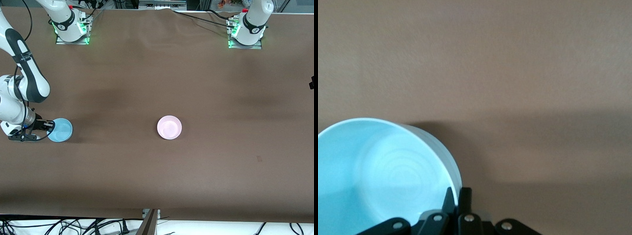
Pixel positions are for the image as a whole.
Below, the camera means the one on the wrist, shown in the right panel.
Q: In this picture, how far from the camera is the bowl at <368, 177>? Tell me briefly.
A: 19.3 cm from the camera.
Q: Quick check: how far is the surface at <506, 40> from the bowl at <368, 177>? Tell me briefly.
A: Somewhere around 16.1 cm.
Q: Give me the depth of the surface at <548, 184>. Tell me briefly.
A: Close to 18.7 cm.
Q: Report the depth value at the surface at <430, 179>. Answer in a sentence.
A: It's about 18.7 cm away.
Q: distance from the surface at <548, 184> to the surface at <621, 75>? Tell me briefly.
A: Close to 10.4 cm.
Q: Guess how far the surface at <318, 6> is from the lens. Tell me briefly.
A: About 18.4 cm from the camera.
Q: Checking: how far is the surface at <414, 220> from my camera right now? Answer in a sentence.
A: Its depth is about 19.4 cm.
